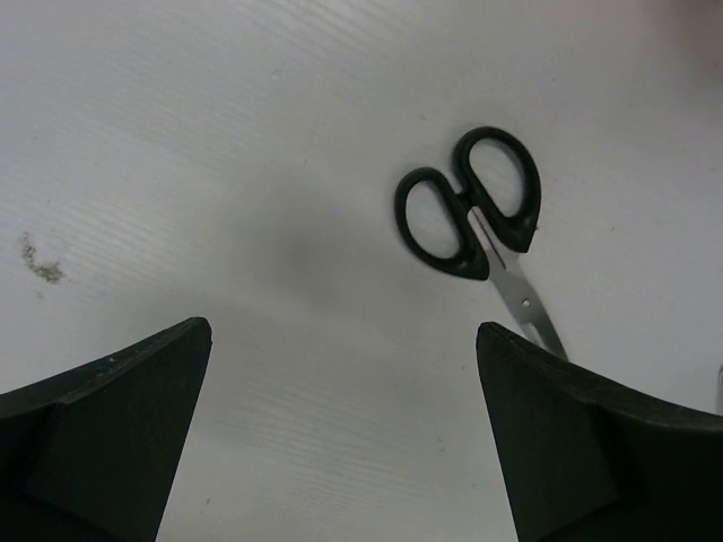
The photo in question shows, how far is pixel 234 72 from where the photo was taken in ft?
0.543

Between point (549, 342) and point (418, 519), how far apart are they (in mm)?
134

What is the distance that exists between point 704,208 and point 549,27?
12.0 centimetres

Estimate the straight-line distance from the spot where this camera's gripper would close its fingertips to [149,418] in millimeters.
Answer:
64

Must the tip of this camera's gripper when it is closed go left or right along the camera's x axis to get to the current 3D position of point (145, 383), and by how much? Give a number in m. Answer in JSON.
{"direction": "left", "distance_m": 0.045}

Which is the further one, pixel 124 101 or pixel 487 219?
pixel 487 219

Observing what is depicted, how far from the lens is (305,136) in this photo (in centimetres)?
17.7

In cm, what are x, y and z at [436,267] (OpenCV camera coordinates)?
(3.6, -0.5, 20.0)

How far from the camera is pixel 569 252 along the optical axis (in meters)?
0.211

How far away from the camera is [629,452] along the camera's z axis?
66 millimetres

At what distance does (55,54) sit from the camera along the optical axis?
0.512 feet

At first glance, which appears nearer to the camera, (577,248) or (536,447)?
(536,447)

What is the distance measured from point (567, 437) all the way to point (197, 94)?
16.5cm

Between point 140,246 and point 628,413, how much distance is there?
0.180m

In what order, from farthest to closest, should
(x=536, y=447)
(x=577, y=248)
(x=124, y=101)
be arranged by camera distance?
(x=577, y=248)
(x=124, y=101)
(x=536, y=447)

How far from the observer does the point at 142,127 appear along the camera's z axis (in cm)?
16.8

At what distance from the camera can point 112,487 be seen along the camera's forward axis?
0.092 meters

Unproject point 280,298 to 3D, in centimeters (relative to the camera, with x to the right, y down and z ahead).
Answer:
(-3.5, 0.9, 20.1)

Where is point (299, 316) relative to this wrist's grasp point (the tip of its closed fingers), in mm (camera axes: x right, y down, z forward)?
(-21, 1, 56)

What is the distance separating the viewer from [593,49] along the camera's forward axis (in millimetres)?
179

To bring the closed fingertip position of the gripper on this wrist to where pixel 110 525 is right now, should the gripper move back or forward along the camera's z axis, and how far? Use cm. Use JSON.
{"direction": "back", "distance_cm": 5.8}

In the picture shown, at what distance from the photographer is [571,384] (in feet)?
0.294

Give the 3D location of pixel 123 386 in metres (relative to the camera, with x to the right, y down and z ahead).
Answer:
(-0.051, 0.024, 0.096)

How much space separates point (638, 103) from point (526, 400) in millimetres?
158

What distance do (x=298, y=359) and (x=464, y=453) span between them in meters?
0.113

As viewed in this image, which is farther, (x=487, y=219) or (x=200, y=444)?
(x=200, y=444)

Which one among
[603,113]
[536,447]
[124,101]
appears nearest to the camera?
[536,447]
